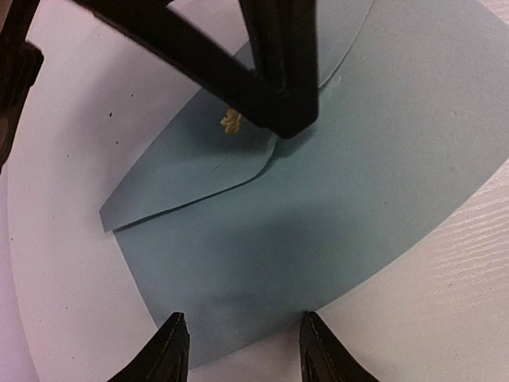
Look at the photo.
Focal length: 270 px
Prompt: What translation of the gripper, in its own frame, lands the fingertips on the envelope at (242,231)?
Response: Left 0.1 centimetres, then up 2.5 centimetres, then forward 2.9 centimetres

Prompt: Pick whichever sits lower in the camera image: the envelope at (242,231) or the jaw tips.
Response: The jaw tips

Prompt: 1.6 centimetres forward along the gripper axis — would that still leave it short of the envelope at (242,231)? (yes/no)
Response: Yes

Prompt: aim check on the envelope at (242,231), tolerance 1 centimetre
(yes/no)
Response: No

